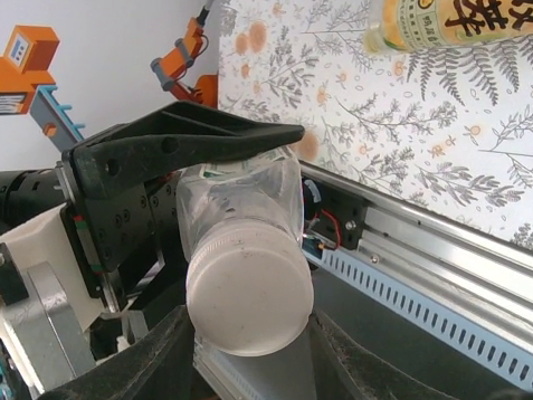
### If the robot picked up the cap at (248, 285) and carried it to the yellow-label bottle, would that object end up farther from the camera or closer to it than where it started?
Farther

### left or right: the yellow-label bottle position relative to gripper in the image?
Right

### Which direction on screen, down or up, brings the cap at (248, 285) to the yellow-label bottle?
Up

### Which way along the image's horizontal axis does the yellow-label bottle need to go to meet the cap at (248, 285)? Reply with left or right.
Left

